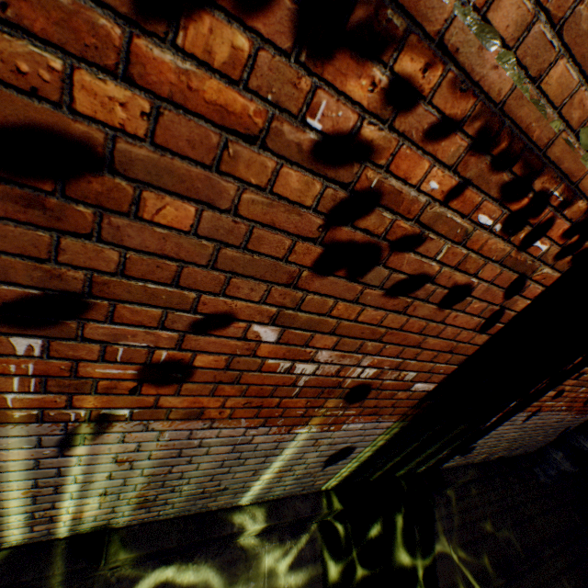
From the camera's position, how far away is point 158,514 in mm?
2123

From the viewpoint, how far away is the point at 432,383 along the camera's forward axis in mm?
2062

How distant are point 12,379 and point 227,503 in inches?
79.7

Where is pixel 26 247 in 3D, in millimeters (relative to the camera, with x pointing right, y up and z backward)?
(-687, 119, -754)

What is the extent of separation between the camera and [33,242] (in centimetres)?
75

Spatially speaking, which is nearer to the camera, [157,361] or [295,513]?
[157,361]

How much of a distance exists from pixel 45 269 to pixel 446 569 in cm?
482

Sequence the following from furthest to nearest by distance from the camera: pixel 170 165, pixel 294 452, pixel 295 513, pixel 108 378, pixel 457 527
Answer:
pixel 457 527 > pixel 295 513 > pixel 294 452 > pixel 108 378 > pixel 170 165

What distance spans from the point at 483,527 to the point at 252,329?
16.4ft

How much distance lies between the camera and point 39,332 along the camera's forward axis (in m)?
0.92

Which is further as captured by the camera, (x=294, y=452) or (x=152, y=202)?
(x=294, y=452)

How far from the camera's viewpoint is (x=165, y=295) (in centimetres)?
97

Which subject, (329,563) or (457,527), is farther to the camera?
(457,527)

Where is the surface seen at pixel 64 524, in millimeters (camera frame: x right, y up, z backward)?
(-1401, -1407, -1797)

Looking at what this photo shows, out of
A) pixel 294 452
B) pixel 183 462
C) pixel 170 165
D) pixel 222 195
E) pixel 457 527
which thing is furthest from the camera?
pixel 457 527

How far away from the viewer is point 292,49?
0.65m

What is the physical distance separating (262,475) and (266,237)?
2031 mm

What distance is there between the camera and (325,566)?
2.73m

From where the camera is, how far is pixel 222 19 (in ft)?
1.94

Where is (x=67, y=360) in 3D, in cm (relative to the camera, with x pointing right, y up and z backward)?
(-78, -23, -102)

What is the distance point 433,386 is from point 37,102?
2374mm

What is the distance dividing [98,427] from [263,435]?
0.89 metres

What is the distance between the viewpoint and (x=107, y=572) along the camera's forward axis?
6.53 feet
